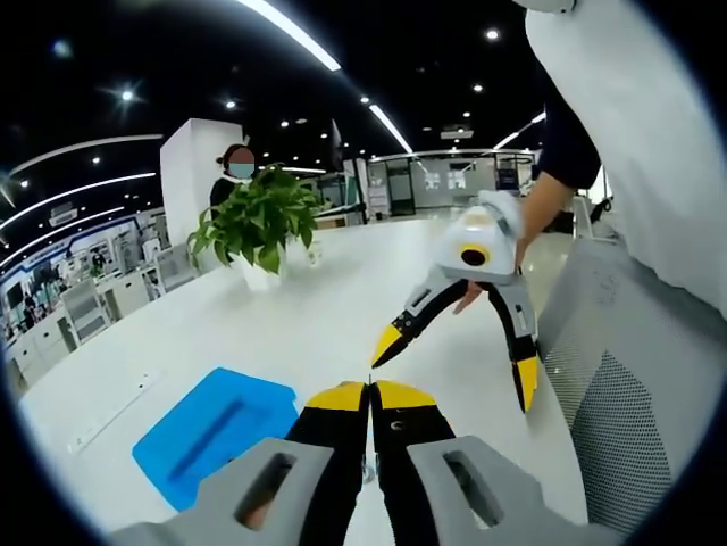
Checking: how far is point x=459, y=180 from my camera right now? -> Approximately 5.206 metres.
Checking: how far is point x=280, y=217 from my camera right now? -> Approximately 0.554 metres.
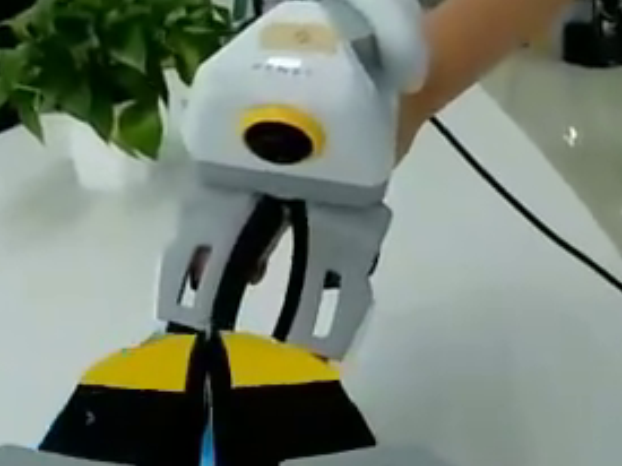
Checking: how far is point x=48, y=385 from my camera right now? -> Approximately 0.304 metres.
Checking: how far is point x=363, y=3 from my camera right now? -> Approximately 0.145 metres.
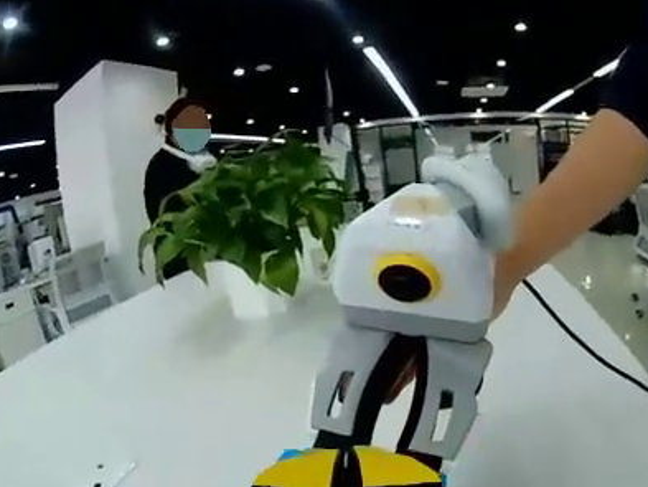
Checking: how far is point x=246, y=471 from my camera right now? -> Approximately 0.267 metres.
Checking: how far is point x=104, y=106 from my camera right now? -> Approximately 2.559 metres.
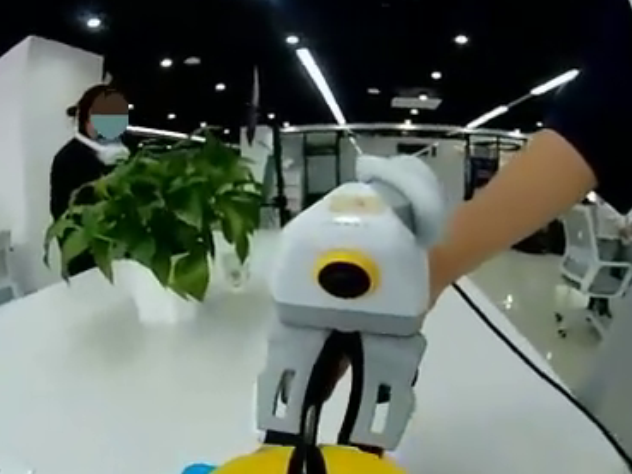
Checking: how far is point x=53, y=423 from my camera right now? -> Approximately 0.290 metres.
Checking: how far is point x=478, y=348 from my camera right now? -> Approximately 0.480 metres.
